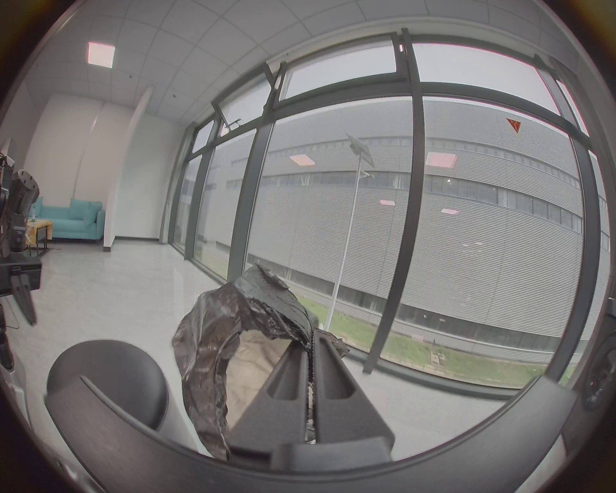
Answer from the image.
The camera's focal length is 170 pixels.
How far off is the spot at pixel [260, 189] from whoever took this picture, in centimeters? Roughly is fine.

About 161 cm.

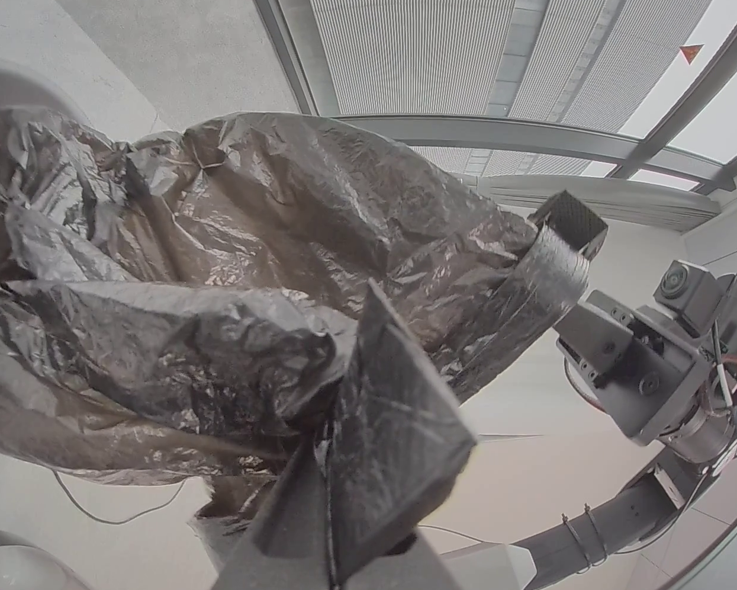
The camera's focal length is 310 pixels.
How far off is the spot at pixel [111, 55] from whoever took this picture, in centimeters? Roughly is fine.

About 33 cm.

